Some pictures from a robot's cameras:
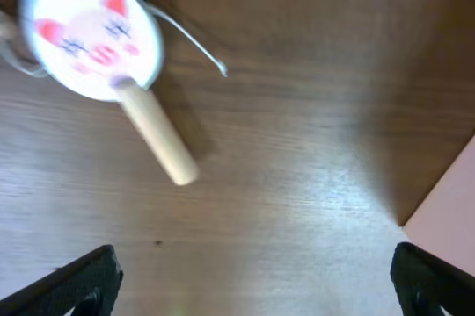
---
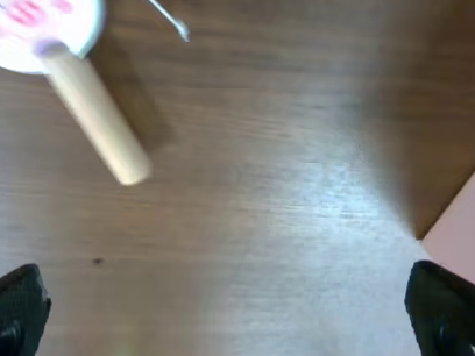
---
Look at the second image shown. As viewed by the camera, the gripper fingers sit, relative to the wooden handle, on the right.
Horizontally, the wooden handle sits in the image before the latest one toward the left.
